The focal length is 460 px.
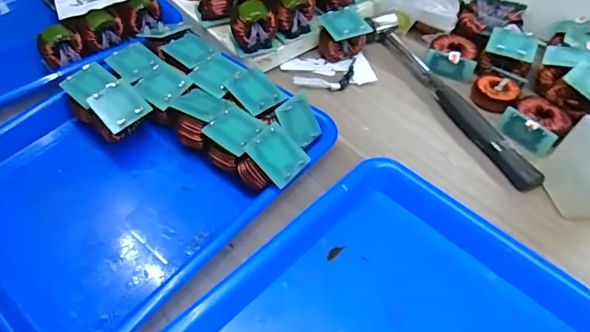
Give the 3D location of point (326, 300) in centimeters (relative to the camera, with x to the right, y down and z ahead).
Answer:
(2.2, 10.5, 36.8)

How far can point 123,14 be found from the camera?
1.671ft

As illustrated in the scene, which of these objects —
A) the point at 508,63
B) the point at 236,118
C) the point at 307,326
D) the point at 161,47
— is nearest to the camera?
the point at 307,326

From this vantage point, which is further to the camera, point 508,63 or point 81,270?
point 508,63

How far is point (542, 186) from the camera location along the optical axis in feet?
1.522

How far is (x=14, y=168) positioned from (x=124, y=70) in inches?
5.80

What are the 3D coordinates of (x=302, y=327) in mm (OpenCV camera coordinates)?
(3, 122, 352)

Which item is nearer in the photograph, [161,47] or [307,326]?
[307,326]

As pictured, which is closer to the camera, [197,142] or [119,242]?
[119,242]

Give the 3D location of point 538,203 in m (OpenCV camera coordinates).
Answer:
(0.217, 0.034, 0.462)

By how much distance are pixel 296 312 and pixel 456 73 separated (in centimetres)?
34.3

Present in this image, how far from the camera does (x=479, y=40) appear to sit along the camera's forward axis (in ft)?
1.846

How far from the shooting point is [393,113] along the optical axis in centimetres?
51.8

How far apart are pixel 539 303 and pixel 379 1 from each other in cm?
38.8

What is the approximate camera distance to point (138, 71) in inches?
17.68

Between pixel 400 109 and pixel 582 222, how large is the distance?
0.191 m

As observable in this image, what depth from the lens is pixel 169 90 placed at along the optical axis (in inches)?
17.48

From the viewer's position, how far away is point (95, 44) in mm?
501

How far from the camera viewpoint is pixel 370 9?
0.601m

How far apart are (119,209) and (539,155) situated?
0.408 m

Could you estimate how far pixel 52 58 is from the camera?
1.574 feet

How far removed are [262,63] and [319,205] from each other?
20.3 centimetres

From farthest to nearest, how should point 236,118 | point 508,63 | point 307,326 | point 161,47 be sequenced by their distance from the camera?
point 508,63 > point 161,47 > point 236,118 > point 307,326
